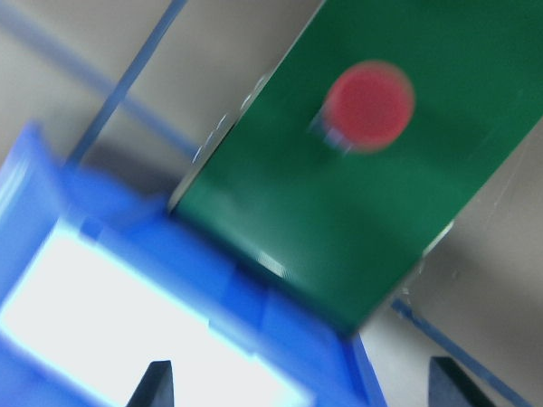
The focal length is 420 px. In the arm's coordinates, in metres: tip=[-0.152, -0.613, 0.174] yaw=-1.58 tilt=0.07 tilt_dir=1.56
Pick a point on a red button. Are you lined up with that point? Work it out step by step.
Red button: pixel (369, 103)
Where the gripper would land: (297, 289)
Error right in the picture ≈ 0.036 m
Error up in the picture ≈ 0.106 m
Picture right, in the arm's axes = (cos(yaw), sin(yaw)) = (cos(-1.58), sin(-1.58)) = (-0.009, -1.000)
Picture up, in the arm's axes = (-sin(yaw), cos(yaw)) = (1.000, -0.009)
Move = error right × picture right + error up × picture up = 0.036 × (-0.009, -1.000) + 0.106 × (1.000, -0.009) = (0.106, -0.037) m
Goal = tip + move = (-0.152, -0.613) + (0.106, -0.037) = (-0.046, -0.650) m
Length of the move = √(0.106² + (-0.037)²) = 0.112 m
Lined up (within 0.02 m)? 0.112 ≥ 0.02, so no
